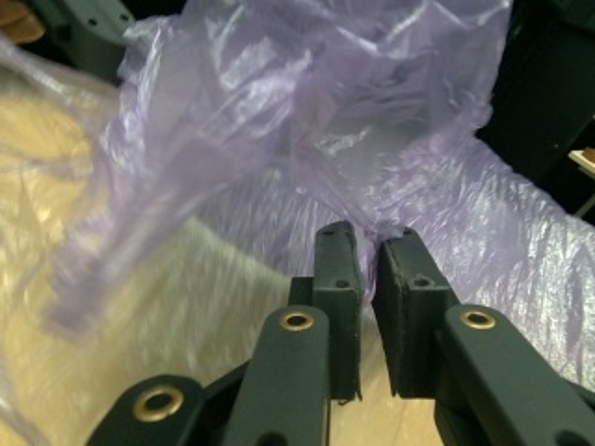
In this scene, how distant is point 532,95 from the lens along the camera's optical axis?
67.13 inches

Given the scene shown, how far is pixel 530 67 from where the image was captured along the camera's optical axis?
1753 mm

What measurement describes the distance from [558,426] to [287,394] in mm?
34

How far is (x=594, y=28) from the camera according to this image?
1500mm

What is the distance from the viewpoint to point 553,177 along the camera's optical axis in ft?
5.304

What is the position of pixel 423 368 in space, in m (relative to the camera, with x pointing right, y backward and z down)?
(0.025, -0.078, 0.029)

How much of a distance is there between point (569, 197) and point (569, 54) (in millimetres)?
599

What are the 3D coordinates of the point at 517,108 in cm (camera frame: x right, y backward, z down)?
(101.0, -177.2, -52.5)

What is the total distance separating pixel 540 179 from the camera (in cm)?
157.3

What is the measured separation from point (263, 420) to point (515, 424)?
31 millimetres

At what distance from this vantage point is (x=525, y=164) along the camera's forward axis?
164.9 centimetres

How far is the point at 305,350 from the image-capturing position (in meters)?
0.063

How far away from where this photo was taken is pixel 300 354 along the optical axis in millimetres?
62
